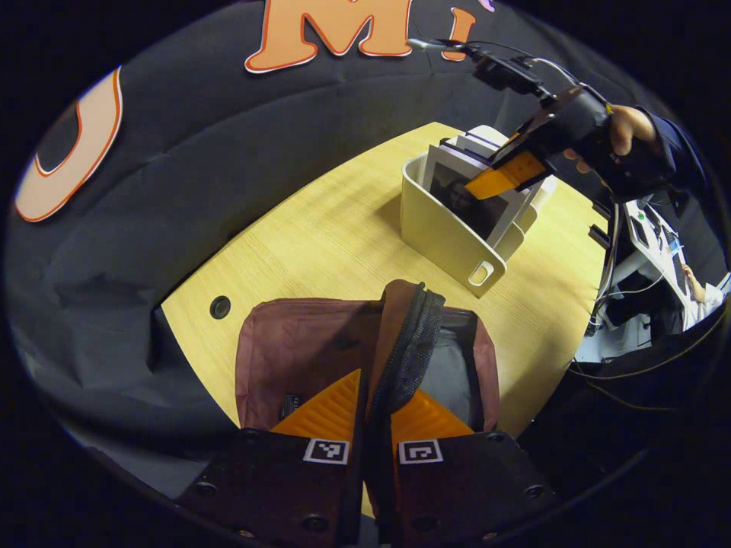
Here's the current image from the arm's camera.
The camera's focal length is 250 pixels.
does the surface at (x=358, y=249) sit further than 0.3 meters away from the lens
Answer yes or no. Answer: Yes
